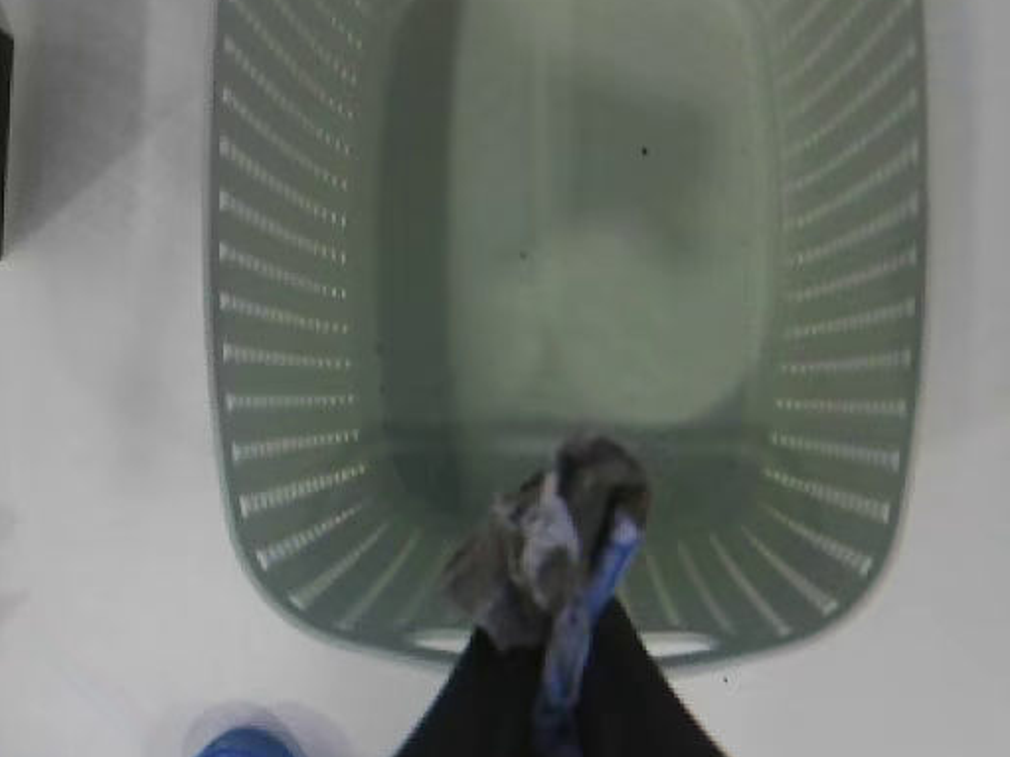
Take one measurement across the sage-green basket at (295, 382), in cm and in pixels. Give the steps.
Physical span ≈ 15.8 cm
Edge pixels: (210, 327), (922, 327)
Span in pixels = 922 - 210 = 712 px
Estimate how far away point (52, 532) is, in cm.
30.4
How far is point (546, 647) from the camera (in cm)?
10.1
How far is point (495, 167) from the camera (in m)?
0.300
